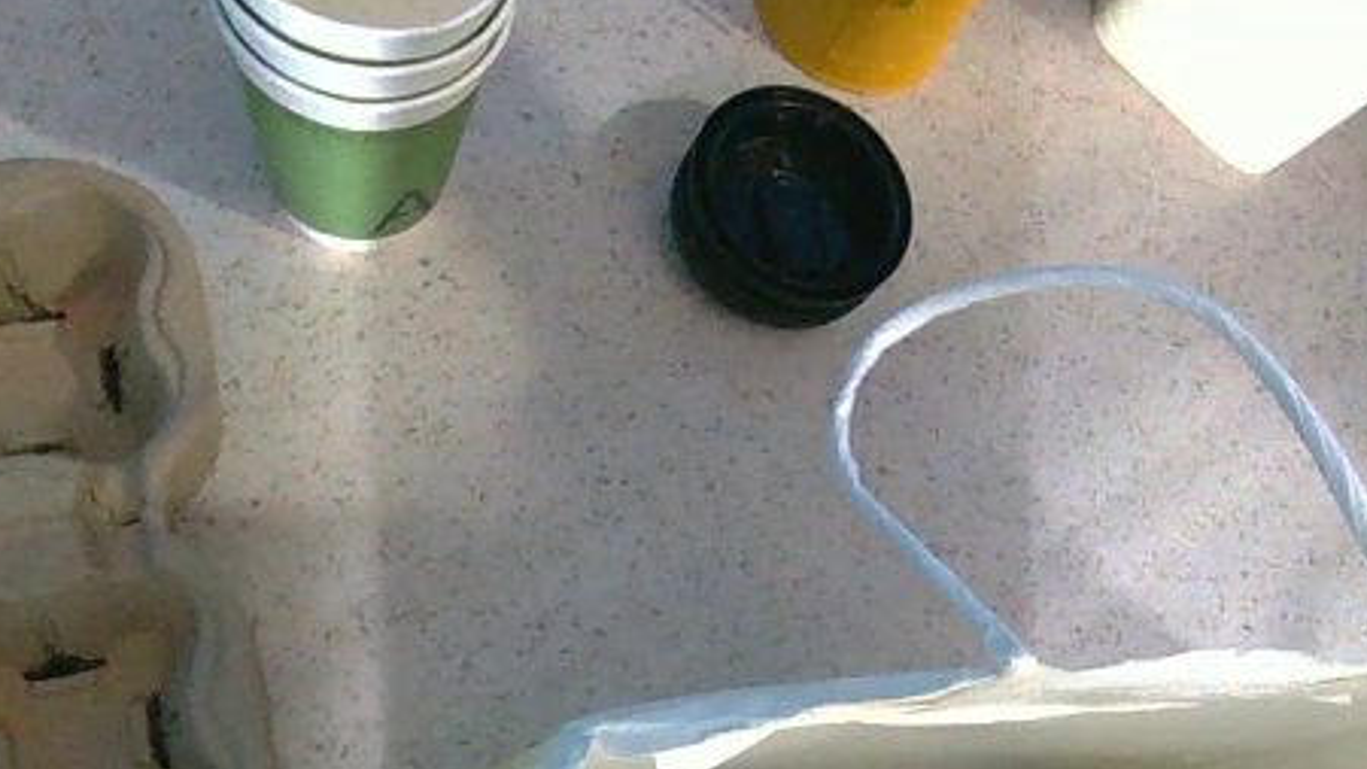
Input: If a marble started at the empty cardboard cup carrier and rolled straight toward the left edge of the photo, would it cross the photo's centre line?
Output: no
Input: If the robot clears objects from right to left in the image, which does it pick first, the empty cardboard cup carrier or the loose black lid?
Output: the loose black lid
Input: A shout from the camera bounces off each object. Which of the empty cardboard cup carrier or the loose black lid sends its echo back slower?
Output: the loose black lid
